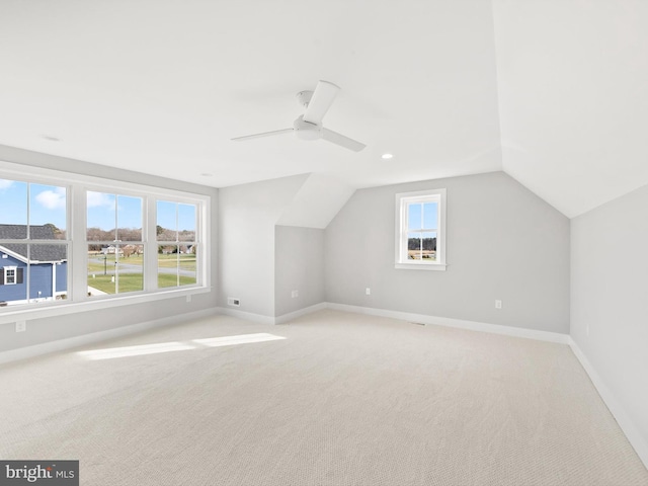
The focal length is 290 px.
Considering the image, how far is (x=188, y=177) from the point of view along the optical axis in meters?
4.61

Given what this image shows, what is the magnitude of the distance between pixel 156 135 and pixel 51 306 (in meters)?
2.54

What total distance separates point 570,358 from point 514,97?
3045 mm

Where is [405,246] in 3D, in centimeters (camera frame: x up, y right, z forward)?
(-6, 142, 513)

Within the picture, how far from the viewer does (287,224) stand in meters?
4.99

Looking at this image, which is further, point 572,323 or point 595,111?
point 572,323

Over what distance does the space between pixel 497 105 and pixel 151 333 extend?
4.85 m

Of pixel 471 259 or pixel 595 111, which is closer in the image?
pixel 595 111

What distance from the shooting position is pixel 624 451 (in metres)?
1.86

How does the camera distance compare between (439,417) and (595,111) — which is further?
(439,417)

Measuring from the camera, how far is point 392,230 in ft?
16.9

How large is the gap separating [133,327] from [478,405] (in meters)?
4.39

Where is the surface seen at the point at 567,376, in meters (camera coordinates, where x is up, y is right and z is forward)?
(-1.30, 2.38, 2.88)

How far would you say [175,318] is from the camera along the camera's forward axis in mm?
4754

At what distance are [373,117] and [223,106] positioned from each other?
119 cm

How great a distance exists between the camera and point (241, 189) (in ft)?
16.8

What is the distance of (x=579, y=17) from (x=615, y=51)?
0.18m

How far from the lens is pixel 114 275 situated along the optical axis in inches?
166

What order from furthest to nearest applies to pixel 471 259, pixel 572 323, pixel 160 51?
pixel 471 259 > pixel 572 323 > pixel 160 51

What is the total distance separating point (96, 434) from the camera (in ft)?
6.54

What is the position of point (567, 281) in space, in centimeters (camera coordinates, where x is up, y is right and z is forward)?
(-50, 314, 379)

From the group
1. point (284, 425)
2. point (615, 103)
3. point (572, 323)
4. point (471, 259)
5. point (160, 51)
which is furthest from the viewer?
point (471, 259)

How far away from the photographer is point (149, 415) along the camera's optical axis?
2215 millimetres
